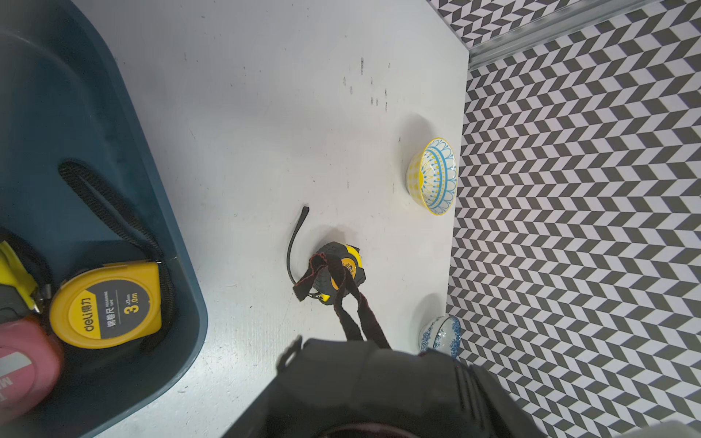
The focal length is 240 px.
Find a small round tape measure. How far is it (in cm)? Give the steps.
Position in the image: (106, 307)
Edges: (100, 267), (109, 347)
Apparent span = √((109 − 100)² + (347 − 267)²) = 81 px
Physical span ≈ 5.5 cm
Depth = focal length × physical span / apparent span = 240 × 5.5 / 81 = 16.3 cm
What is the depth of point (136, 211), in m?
0.19
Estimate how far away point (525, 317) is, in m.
0.58
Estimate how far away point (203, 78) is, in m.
0.24
